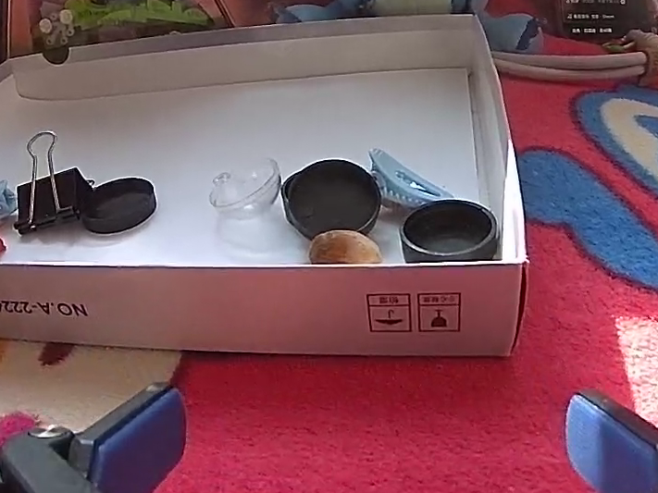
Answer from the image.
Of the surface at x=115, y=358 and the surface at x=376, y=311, the surface at x=376, y=311 is higher.
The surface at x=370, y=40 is 0.02 m above the bed.
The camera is 0.15 m above the bed.
